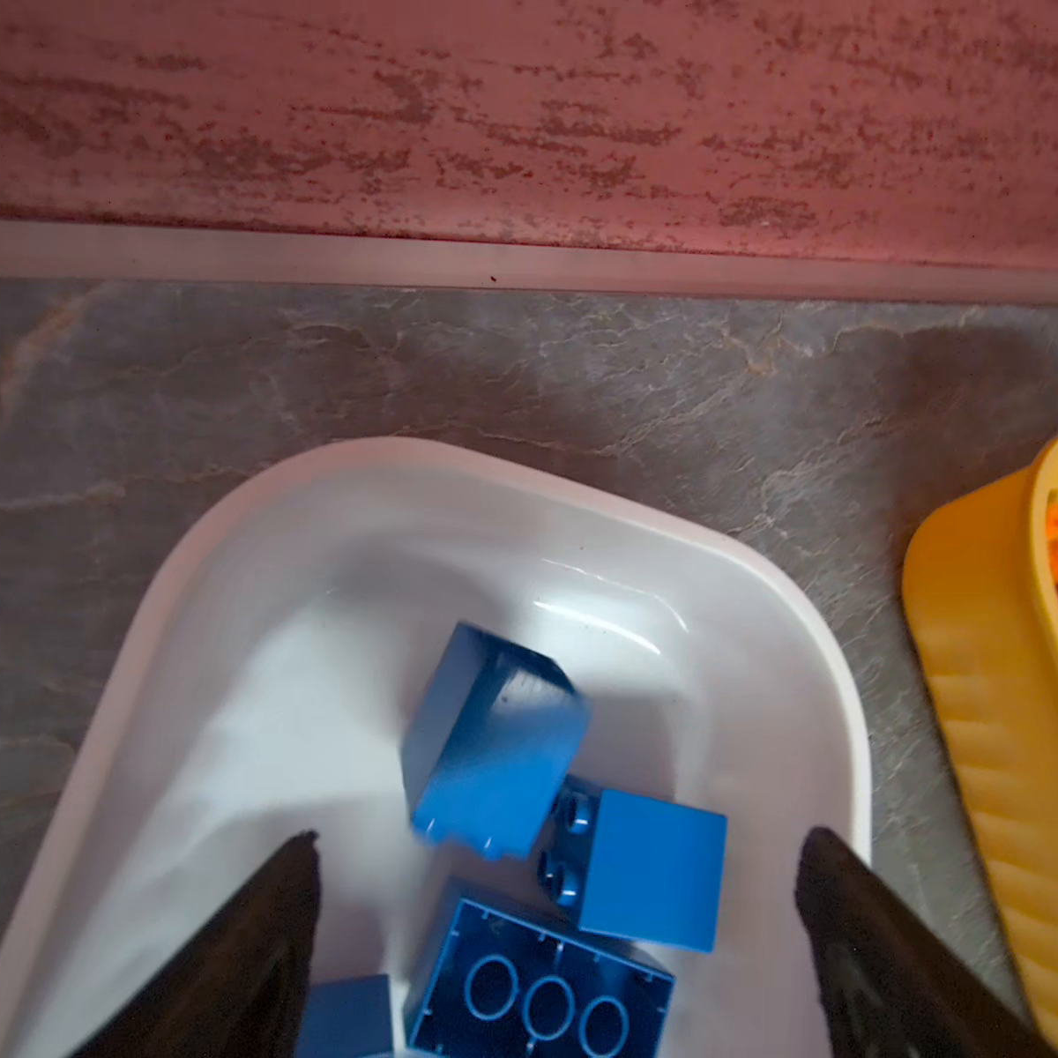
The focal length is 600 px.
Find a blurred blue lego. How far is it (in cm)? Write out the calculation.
Position in the image: (497, 741)
Edges: (414, 715), (562, 784)
Size in pixels = sqrt((562 - 414)**2 + (784 - 715)**2) = 163 px
True size ~ 4.2 cm
Distance from the camera = focal length * true size / size in pixels = 600 * 4.2 / 163 = 15.5 cm
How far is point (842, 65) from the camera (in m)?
0.20
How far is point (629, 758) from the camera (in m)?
0.19
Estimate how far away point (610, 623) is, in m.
0.19
